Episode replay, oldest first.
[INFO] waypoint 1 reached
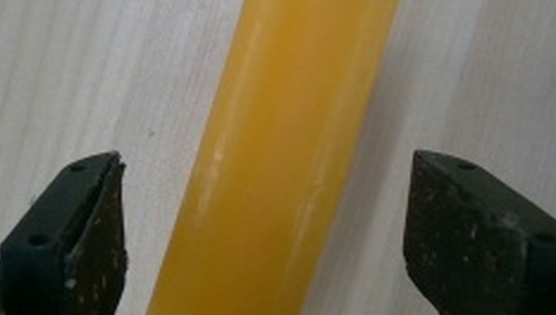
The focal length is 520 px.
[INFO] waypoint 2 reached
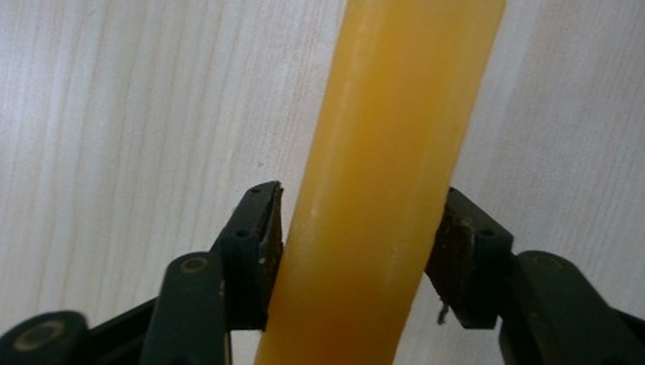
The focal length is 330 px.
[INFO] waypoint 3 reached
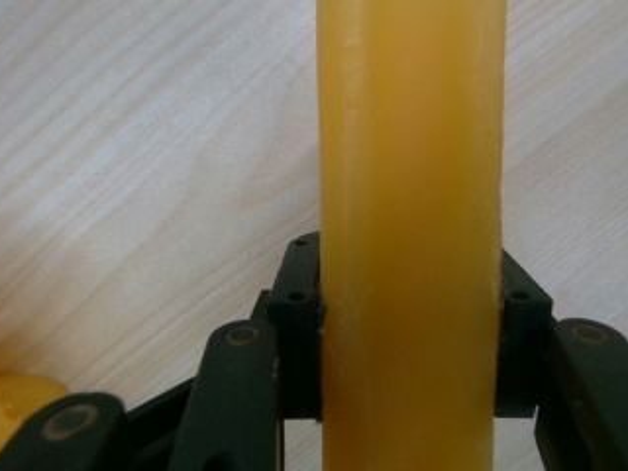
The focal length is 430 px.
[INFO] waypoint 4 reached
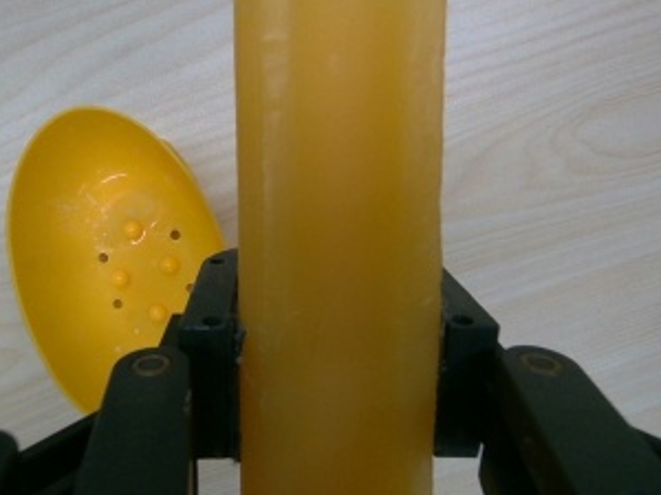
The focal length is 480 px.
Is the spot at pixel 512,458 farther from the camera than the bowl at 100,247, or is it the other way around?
The bowl at 100,247 is more distant.
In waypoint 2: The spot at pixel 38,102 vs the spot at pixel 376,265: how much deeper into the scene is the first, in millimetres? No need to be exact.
76 mm more distance.
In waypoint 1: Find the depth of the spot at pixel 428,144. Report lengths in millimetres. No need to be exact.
It's roughly 168 mm from the lens.
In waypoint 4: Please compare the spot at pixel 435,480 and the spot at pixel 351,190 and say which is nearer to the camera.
the spot at pixel 351,190
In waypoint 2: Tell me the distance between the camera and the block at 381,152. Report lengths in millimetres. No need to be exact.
Maybe 68 mm.
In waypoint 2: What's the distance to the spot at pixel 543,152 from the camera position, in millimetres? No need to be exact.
Close to 128 mm.
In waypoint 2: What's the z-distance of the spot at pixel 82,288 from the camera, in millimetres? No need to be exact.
Looks like 152 mm.
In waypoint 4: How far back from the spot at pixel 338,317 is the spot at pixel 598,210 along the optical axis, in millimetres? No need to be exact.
181 mm more distance.
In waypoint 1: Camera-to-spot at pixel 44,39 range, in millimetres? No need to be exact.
Estimated at 171 mm.
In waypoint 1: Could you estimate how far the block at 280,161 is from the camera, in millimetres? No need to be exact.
It's 110 mm away.
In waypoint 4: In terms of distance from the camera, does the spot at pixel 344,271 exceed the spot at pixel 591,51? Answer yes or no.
No.
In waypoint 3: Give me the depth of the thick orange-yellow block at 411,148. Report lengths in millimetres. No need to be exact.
About 66 mm.
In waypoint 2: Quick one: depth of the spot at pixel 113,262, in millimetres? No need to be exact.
150 mm, roughly.
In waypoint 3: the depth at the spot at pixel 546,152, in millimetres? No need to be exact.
Somewhere near 158 mm.
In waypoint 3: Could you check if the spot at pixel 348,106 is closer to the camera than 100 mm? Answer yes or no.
Yes.
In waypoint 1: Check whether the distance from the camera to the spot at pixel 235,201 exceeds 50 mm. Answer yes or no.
Yes.
